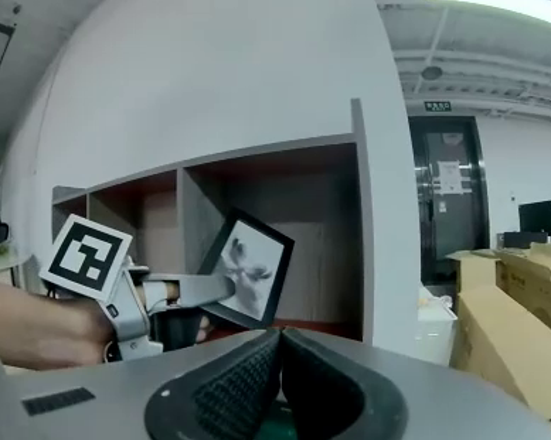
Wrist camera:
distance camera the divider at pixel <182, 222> 30.4 centimeters.
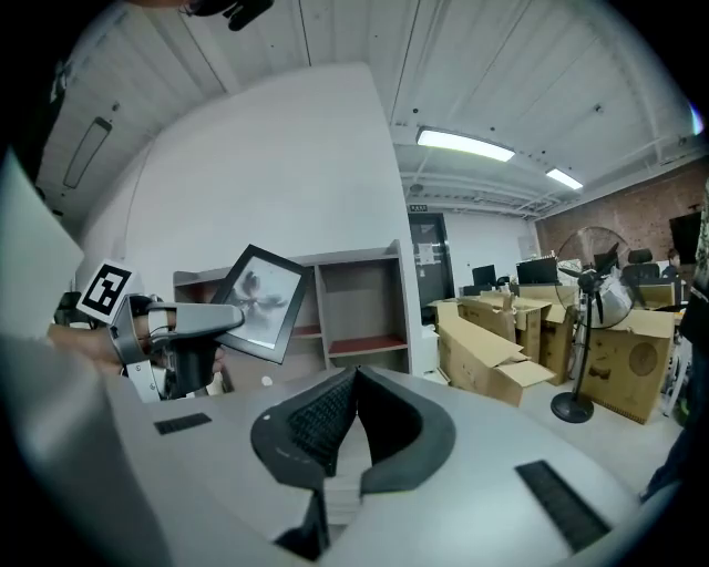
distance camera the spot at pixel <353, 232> 62.9 centimeters.
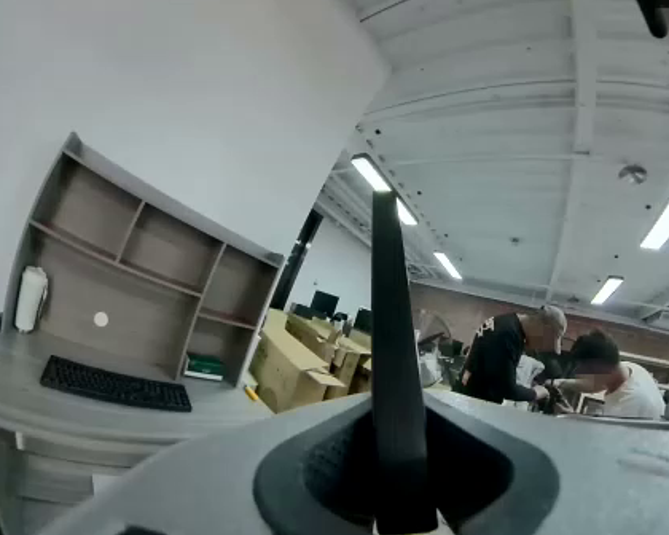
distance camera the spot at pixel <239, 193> 103.0 centimeters.
